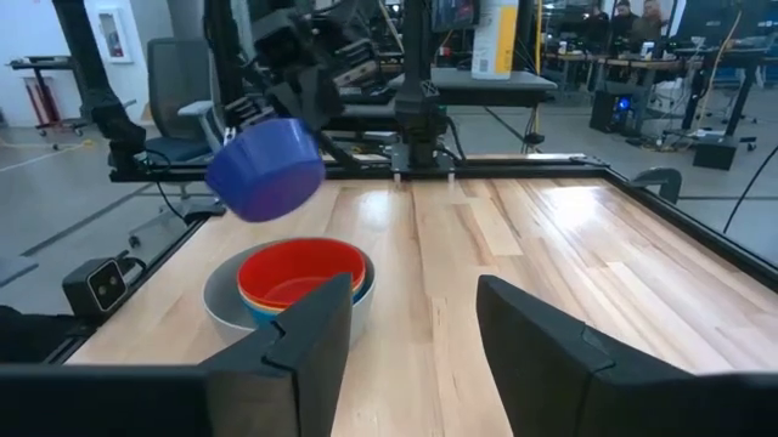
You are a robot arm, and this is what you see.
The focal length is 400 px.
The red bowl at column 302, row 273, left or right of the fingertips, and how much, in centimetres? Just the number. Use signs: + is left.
+9.9
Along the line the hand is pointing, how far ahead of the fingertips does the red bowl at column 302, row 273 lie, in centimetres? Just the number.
27.7
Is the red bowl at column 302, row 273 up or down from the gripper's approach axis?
down
